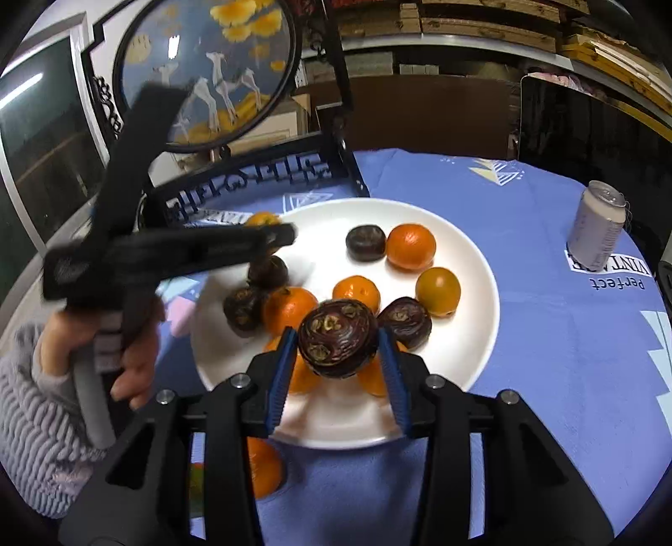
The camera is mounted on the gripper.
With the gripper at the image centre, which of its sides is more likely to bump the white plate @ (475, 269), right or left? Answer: right
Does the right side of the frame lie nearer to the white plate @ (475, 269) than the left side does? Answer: yes
